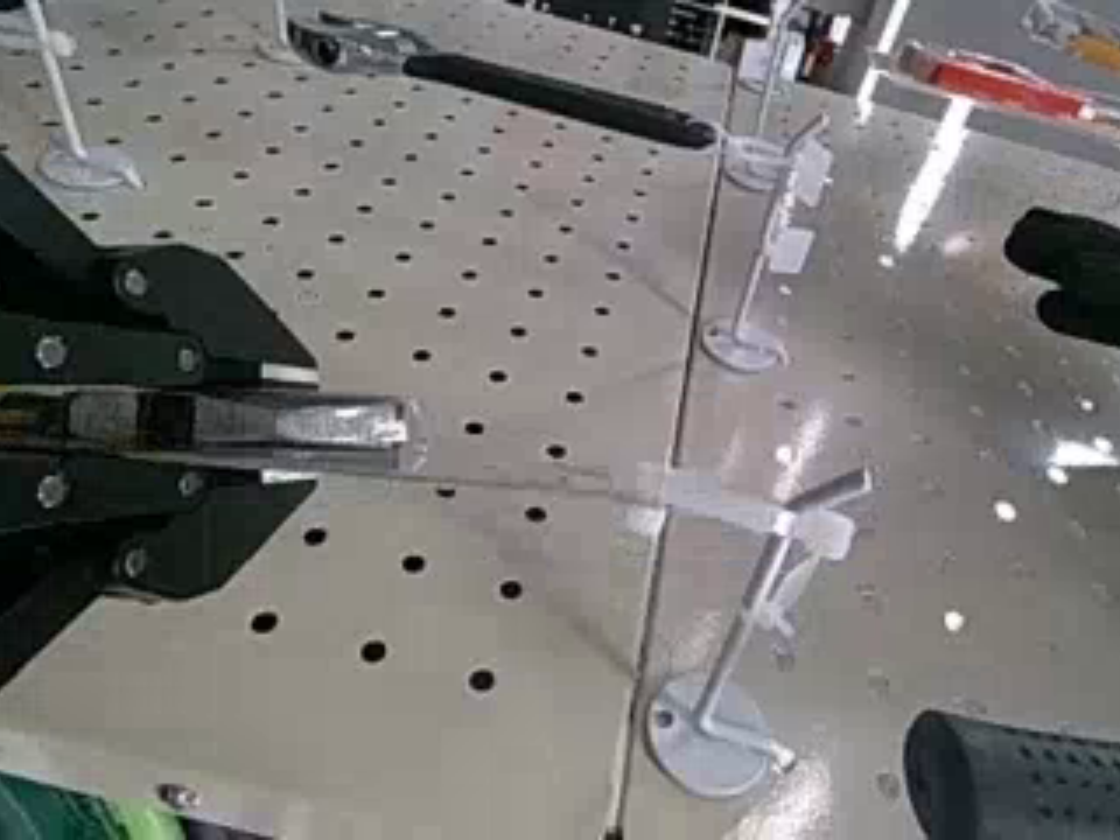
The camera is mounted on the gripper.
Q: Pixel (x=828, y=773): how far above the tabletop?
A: 0.00 m.
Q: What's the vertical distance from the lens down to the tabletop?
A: 0.18 m.
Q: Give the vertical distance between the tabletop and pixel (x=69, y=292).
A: 0.12 m.
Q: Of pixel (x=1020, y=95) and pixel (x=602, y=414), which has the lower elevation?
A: Pixel (x=602, y=414).
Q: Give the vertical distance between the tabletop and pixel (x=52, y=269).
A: 0.12 m.
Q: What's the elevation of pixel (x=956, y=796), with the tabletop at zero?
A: 0.07 m.
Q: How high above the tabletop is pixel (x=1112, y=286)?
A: 0.08 m.
